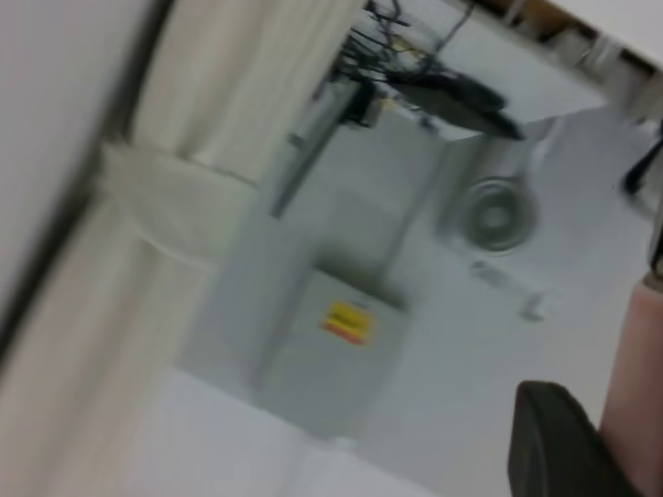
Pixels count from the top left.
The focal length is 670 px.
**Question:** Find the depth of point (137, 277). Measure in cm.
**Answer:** Roughly 72.3 cm from the viewpoint.

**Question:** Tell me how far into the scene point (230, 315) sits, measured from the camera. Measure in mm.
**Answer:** Its depth is about 2948 mm.

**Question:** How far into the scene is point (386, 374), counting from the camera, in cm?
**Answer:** 294.3 cm.

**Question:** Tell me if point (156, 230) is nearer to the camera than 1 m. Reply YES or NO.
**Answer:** YES

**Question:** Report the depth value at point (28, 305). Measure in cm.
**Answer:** Roughly 75.0 cm from the viewpoint.

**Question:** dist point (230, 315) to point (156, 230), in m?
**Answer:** Roughly 2.288 m in a straight line.

